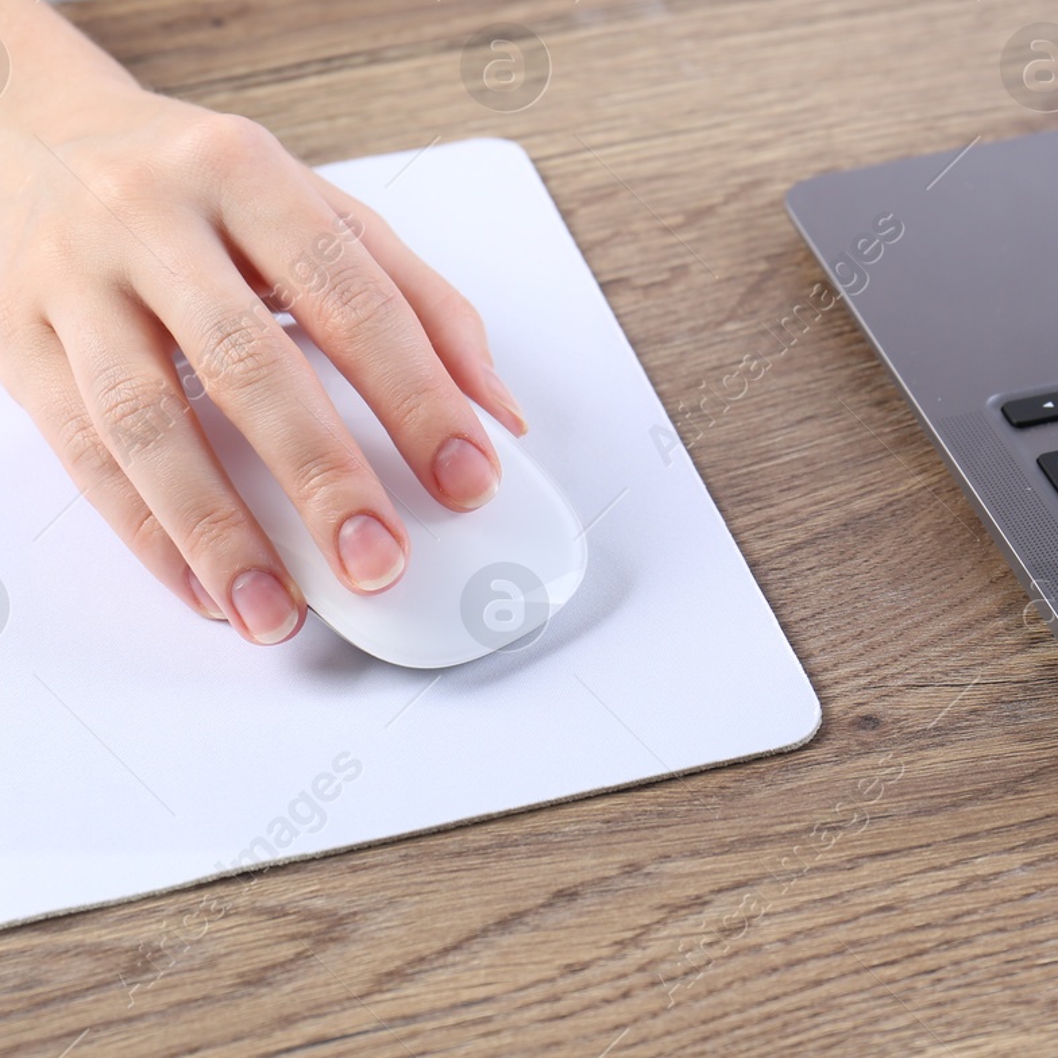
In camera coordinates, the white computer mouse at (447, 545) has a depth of 18 inches.
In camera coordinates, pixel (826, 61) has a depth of 25 inches.
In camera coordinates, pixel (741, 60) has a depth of 25 inches.
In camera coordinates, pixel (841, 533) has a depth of 19 inches.
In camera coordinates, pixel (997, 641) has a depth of 19 inches.
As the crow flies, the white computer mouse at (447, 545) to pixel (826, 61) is 9 inches.
